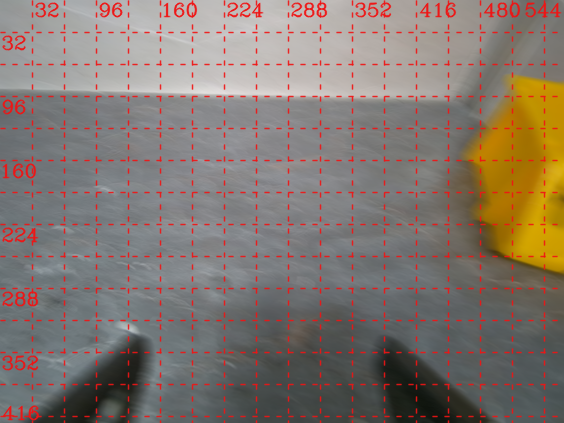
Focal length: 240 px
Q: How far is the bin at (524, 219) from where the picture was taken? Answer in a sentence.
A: The depth is 6.5 in.
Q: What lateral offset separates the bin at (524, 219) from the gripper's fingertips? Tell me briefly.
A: Should be 7.3 in to the right.
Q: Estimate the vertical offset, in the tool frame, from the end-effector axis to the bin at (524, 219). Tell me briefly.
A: Looks like 0.3 in up.
